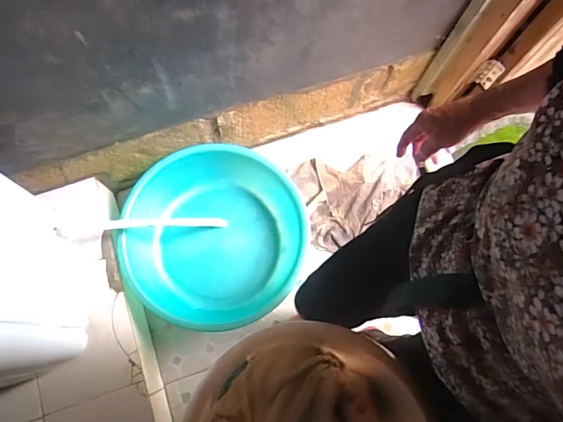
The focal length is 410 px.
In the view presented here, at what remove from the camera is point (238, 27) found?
2.687ft

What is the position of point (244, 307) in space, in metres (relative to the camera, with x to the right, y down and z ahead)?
(-0.106, 0.276, 1.181)

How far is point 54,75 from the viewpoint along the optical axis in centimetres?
76.4

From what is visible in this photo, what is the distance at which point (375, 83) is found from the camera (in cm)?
123.5

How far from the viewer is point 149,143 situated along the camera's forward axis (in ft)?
3.623

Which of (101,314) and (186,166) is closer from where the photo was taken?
(101,314)

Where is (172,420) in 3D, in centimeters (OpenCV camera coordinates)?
(-29.0, 55.7, 108.2)

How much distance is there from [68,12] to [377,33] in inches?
26.61

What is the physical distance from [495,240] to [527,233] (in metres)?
0.034

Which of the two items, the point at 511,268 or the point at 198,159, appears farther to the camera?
the point at 198,159

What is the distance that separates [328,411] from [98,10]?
0.742 metres

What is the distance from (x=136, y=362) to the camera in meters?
1.004

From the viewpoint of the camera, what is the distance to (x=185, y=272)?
4.046 feet

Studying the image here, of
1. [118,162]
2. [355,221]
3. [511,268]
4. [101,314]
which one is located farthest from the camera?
[355,221]

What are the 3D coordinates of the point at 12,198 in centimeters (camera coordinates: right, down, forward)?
(-56.9, -2.7, 83.6)

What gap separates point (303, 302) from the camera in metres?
0.732

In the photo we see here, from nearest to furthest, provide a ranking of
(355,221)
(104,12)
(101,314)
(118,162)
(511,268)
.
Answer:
(511,268) < (104,12) < (101,314) < (118,162) < (355,221)

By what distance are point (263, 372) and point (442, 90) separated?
1.009 metres

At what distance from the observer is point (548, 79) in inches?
18.03

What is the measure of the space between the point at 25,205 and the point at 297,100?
73.8 centimetres

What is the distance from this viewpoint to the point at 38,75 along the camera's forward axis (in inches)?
29.51

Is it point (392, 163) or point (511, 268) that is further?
point (392, 163)

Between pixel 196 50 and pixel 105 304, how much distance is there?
0.665 metres
